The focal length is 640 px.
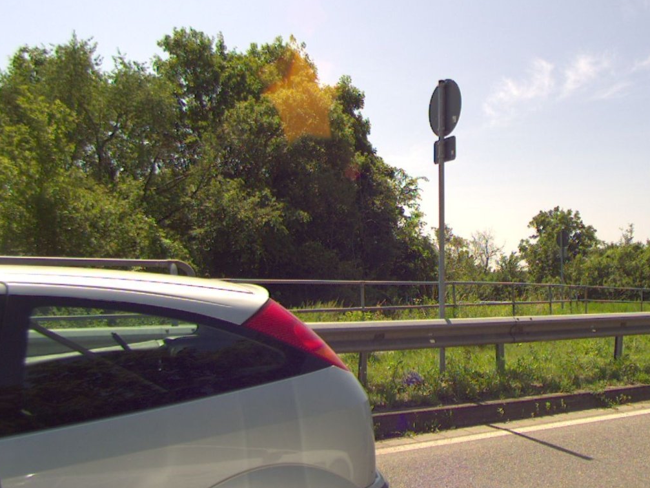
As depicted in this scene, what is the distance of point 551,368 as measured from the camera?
7587mm

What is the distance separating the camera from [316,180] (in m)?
22.3

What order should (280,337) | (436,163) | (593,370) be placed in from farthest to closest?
1. (593,370)
2. (436,163)
3. (280,337)

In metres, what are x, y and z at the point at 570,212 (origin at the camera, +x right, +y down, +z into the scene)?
(26.08, -3.16, 65.65)

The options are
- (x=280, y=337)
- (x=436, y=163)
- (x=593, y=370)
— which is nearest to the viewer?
(x=280, y=337)

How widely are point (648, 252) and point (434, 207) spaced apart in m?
51.2

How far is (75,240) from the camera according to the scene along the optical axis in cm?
1565

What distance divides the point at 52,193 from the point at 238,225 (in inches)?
303

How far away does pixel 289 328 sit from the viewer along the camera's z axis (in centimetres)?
381

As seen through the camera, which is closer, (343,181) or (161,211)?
(161,211)

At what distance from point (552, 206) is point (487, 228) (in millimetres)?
10147

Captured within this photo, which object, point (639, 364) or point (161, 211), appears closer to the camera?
point (639, 364)

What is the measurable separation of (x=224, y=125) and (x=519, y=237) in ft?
163

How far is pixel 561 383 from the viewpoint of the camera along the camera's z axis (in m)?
6.96

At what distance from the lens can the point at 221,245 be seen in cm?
2290

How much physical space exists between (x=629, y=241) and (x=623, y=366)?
55.7 metres

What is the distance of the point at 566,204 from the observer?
64.6 meters

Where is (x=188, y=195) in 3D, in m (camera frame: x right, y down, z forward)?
(-4.33, -1.49, 21.00)

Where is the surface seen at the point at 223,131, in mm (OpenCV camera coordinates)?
(-3592, -3889, 23522)

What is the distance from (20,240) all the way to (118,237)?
8.13 feet

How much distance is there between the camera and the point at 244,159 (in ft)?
77.6

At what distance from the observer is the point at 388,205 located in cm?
3064

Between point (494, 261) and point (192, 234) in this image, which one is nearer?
point (192, 234)
